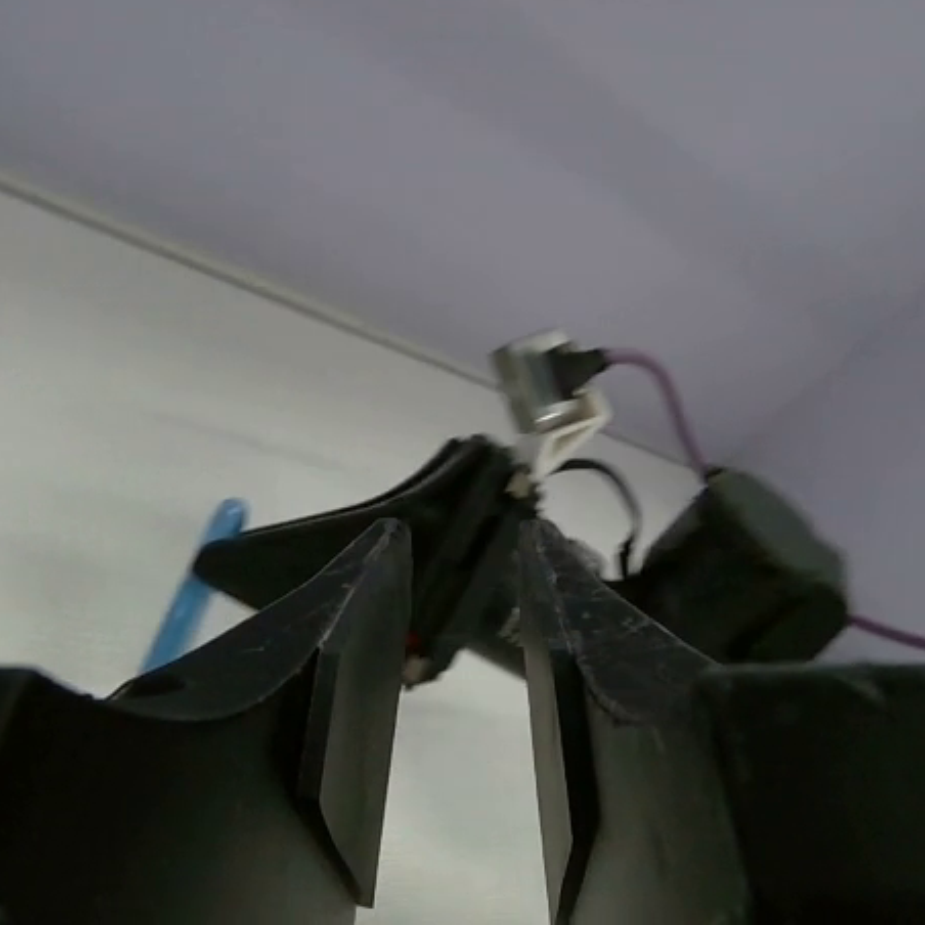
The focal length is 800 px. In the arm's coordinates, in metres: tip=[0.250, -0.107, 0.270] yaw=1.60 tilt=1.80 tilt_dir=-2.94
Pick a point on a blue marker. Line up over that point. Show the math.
Blue marker: pixel (189, 606)
Where the gripper would land: below the picture
Gap right in the picture ≈ -0.016 m
Gap up in the picture ≈ 0.102 m
Picture right, in the arm's axes = (cos(yaw), sin(yaw)) = (cos(1.60), sin(1.60)) = (-0.029, 1.000)
Picture up, in the arm's axes = (-sin(yaw), cos(yaw)) = (-1.000, -0.029)
Move = gap right * picture right + gap up * picture up = -0.016 * (-0.029, 1.000) + 0.102 * (-1.000, -0.029) = (-0.102, -0.019) m
Target = tip + move = (0.250, -0.107) + (-0.102, -0.019) = (0.148, -0.126) m
Distance to move = sqrt((-0.102)^2 + (-0.019)^2) = 0.104 m
Lined up to begin with (within 0.02 m)? 0.104 >= 0.02, so no
